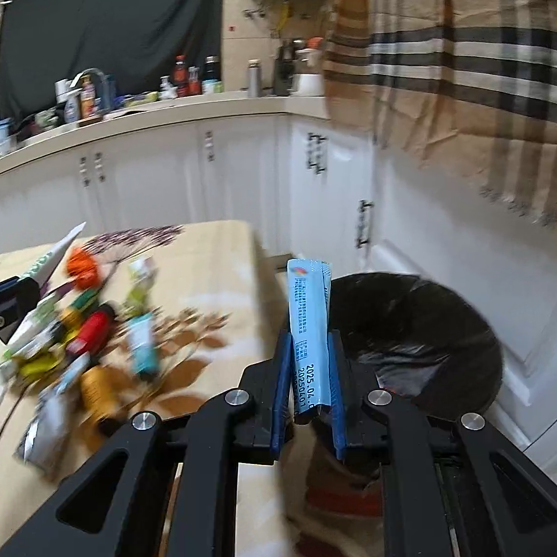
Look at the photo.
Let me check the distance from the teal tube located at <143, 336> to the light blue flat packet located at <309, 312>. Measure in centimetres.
15.8 centimetres

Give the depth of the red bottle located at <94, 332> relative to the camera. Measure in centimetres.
20.1 centimetres

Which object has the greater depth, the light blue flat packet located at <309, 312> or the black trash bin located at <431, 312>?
the black trash bin

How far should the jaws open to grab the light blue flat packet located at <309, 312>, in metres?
0.014 metres

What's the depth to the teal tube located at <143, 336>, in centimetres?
20.7 centimetres

